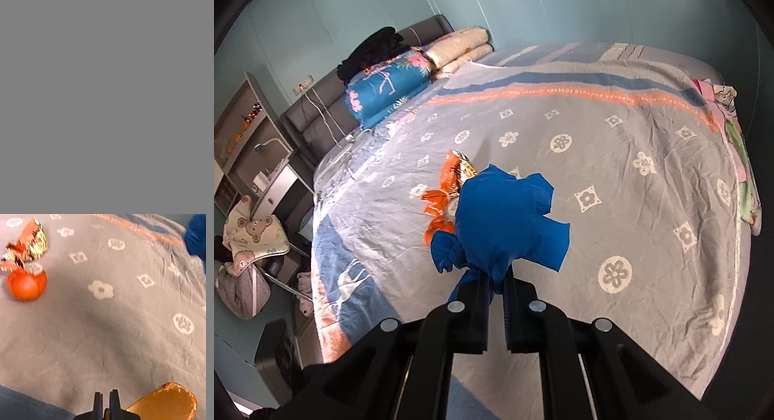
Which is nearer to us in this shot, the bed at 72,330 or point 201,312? bed at 72,330
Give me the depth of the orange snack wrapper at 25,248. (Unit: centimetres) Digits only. 33
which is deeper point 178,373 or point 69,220 point 69,220
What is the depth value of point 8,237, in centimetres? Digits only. 40
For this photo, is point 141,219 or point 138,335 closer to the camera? point 138,335
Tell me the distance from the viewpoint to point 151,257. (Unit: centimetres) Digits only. 48
